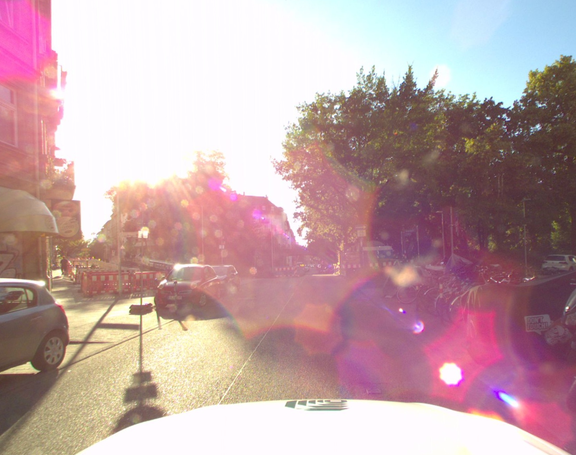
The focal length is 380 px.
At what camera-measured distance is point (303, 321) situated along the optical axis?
9285 mm

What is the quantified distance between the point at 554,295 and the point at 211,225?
3998cm

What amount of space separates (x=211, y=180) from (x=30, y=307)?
125 ft

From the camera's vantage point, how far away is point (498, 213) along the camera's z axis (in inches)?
1185

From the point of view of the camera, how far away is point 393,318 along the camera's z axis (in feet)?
30.5

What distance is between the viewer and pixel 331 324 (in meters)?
8.72

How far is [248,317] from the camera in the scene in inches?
407

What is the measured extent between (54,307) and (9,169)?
840 centimetres

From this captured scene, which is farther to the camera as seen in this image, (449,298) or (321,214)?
(321,214)

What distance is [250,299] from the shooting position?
15.8 metres

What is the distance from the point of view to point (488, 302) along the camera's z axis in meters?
5.06

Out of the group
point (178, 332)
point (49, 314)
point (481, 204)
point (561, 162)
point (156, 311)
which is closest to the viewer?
point (49, 314)

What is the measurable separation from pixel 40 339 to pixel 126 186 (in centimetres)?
6275

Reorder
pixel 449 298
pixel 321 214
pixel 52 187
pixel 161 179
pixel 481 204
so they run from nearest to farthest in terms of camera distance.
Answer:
1. pixel 449 298
2. pixel 52 187
3. pixel 481 204
4. pixel 321 214
5. pixel 161 179

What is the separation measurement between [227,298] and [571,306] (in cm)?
1419

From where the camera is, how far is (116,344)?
7969 millimetres

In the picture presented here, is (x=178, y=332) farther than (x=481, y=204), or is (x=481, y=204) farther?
(x=481, y=204)

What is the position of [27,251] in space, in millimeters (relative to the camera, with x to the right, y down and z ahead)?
(-8452, 823, 12916)

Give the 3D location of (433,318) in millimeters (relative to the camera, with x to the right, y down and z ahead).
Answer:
(3551, 2191, 8873)

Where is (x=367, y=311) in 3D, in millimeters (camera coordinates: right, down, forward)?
(2283, 2382, 10542)

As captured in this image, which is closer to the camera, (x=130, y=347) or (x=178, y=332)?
(x=130, y=347)

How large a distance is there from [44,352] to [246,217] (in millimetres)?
41197

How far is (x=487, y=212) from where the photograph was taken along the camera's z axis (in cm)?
2714
